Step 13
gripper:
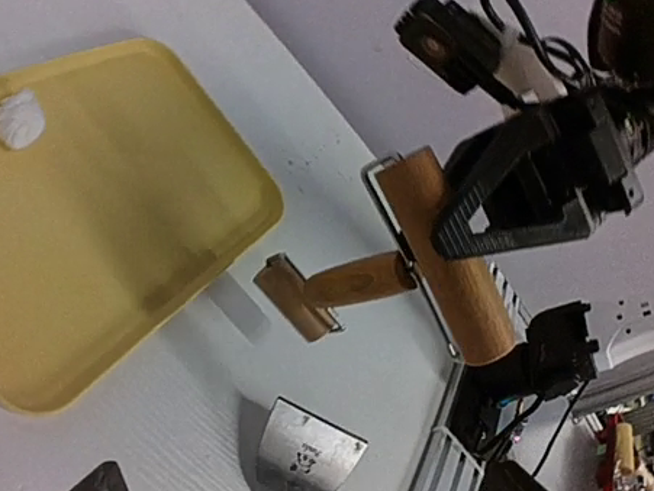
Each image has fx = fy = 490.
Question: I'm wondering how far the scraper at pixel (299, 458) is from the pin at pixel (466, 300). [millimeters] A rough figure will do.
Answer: Approx. 191 millimeters.

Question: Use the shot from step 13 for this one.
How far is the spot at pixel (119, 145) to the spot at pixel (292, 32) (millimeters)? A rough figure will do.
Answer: Approx. 355 millimeters.

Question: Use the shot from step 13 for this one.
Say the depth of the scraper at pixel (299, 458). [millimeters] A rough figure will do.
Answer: Approx. 336 millimeters.

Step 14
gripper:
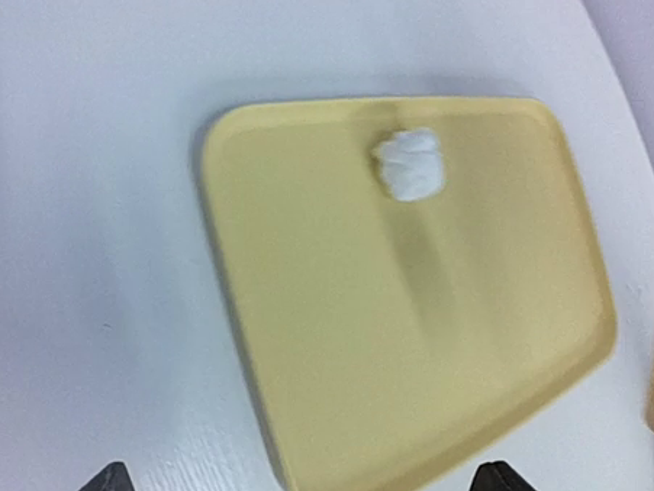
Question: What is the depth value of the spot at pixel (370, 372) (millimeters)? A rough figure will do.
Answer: Approx. 261 millimeters.

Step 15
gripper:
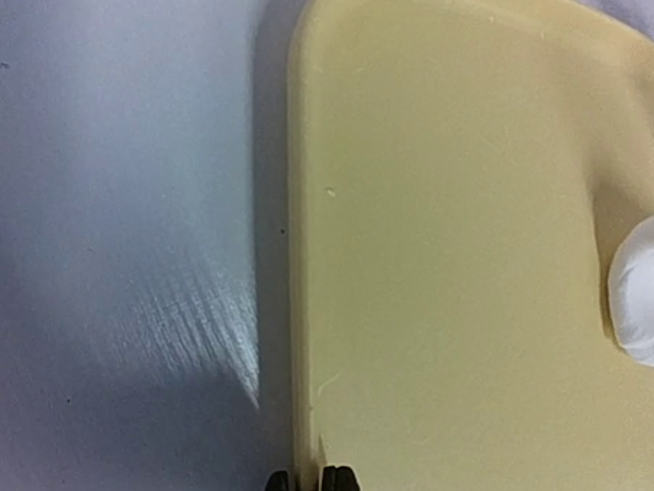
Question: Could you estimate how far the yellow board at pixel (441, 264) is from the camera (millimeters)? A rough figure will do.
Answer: Approx. 113 millimeters.

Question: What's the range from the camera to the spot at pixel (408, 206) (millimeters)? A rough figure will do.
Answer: Approx. 109 millimeters.

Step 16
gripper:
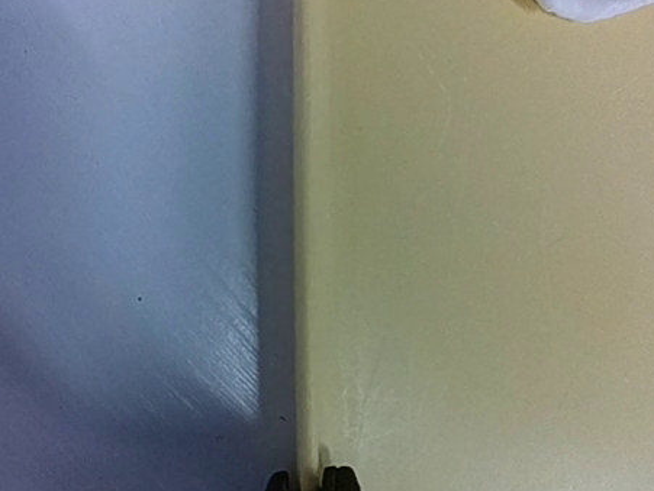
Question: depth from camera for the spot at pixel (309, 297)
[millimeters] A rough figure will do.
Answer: Approx. 98 millimeters.

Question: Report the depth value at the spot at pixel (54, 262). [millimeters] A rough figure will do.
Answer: Approx. 83 millimeters.

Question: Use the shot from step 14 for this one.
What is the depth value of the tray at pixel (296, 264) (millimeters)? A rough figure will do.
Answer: Approx. 254 millimeters.

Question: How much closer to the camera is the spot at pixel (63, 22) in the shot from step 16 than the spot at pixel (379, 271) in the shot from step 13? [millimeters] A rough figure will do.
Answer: 176 millimeters.

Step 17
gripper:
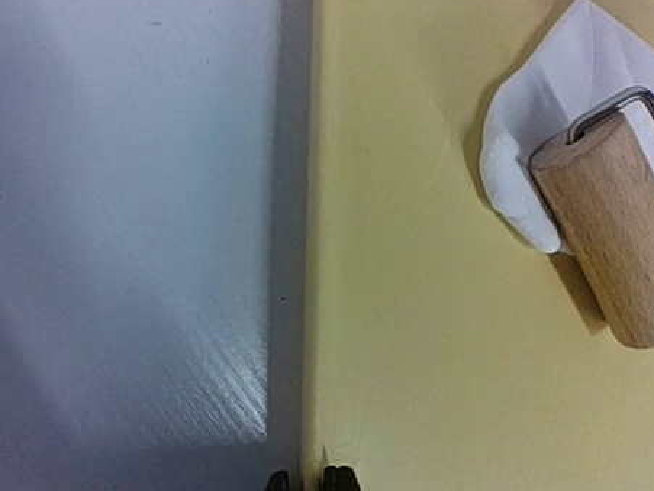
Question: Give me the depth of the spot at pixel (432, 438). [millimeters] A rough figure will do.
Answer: Approx. 110 millimeters.

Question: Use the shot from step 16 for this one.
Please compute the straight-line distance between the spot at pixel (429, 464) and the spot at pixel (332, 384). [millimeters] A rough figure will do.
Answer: Approx. 33 millimeters.

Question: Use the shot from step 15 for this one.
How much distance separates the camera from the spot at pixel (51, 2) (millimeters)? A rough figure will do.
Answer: Approx. 77 millimeters.

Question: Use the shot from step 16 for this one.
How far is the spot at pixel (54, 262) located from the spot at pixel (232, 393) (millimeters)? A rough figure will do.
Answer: Approx. 43 millimeters.

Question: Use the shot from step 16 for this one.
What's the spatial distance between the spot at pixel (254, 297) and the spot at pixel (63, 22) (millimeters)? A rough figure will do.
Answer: Approx. 68 millimeters.

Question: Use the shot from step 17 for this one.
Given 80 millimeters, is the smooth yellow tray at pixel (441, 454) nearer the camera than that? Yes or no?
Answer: No.

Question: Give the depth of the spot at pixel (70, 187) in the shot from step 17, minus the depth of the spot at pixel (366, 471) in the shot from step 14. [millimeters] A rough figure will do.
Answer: -159 millimeters.

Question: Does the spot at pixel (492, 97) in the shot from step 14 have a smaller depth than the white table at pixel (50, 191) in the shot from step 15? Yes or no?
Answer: No.

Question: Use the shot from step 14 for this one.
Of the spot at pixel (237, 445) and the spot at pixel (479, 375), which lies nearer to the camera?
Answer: The spot at pixel (237, 445).

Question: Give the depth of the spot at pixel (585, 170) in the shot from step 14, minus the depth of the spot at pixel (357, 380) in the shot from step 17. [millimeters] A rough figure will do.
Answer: 307 millimeters.

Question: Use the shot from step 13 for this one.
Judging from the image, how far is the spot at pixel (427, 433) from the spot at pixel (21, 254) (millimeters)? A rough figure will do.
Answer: Approx. 406 millimeters.

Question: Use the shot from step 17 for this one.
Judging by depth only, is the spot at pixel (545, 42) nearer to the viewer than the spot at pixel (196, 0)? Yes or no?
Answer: No.

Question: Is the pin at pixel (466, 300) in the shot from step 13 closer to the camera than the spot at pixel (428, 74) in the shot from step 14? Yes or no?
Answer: Yes.

